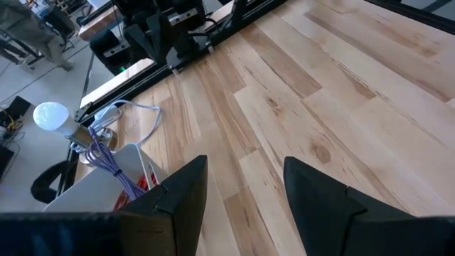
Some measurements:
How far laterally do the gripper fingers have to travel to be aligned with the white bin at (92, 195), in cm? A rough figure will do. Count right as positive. -24
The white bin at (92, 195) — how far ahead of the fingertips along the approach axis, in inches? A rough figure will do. 9
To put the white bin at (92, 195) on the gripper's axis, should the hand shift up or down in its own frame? down
